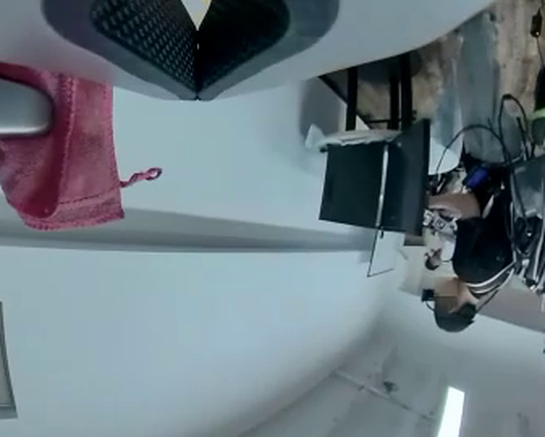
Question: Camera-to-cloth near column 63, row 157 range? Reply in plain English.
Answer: 9.7cm, roughly.

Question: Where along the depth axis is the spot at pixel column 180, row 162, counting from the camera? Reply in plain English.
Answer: I'd estimate 110.8cm.

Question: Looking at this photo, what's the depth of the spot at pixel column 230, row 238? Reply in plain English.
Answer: Maybe 145.3cm.

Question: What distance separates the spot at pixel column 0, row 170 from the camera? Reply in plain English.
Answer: It's about 7.9cm away.

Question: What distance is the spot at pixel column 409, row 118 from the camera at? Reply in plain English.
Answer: It's 148.9cm away.

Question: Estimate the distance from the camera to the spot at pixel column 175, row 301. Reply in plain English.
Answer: I'd say 103.0cm.

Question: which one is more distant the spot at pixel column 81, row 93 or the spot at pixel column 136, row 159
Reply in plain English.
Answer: The spot at pixel column 136, row 159 lies farther out.

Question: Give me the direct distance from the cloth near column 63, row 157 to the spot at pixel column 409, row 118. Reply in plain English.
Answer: I get 181.2cm.

